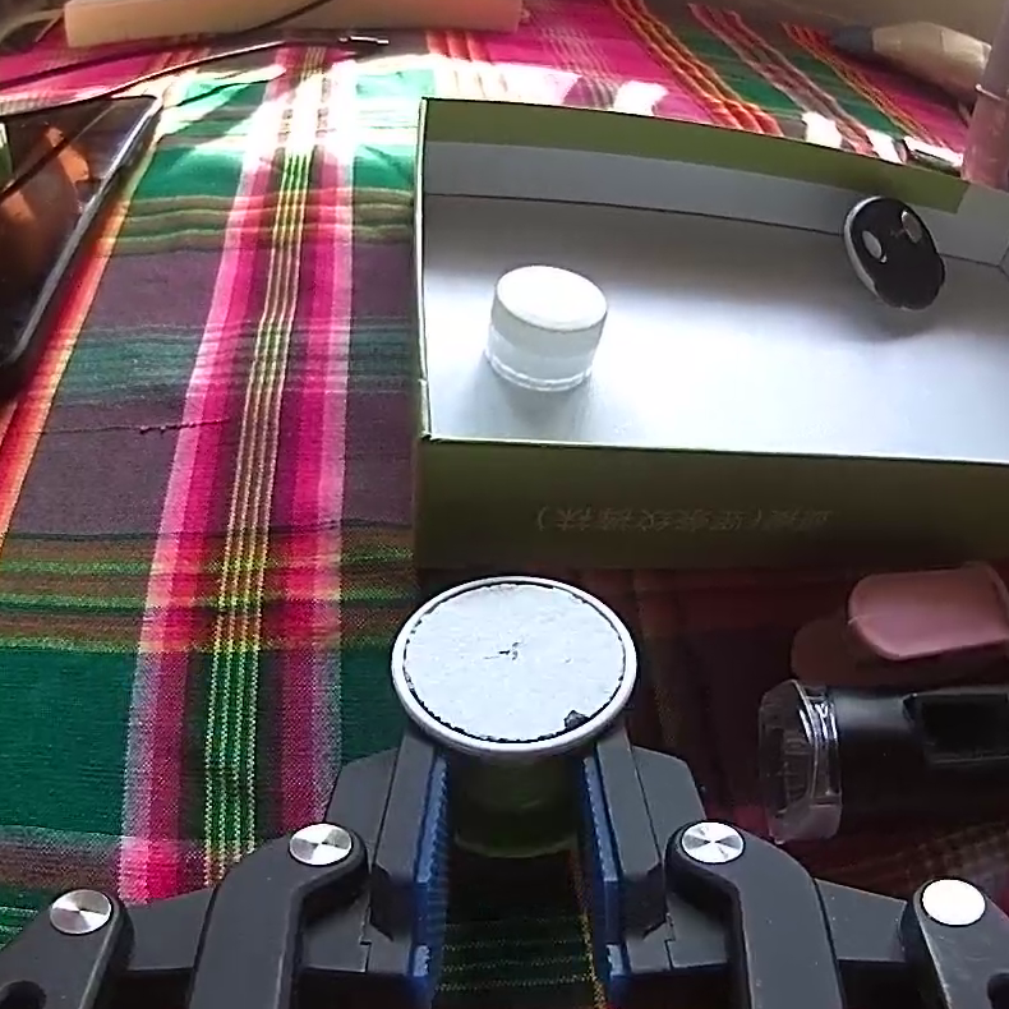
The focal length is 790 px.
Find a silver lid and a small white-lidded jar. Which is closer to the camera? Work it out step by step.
Silver lid: at (515, 662), depth ≈ 10.6 cm
Small white-lidded jar: at (544, 323), depth ≈ 17.2 cm
Comparison: 10.6 < 17.2
Closer to the camera: silver lid
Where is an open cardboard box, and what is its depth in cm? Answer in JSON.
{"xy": [768, 506], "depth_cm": 14.2}
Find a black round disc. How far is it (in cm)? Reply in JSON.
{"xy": [895, 250], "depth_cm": 22.9}
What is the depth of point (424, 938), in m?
0.069
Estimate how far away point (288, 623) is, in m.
0.141
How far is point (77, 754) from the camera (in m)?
0.119
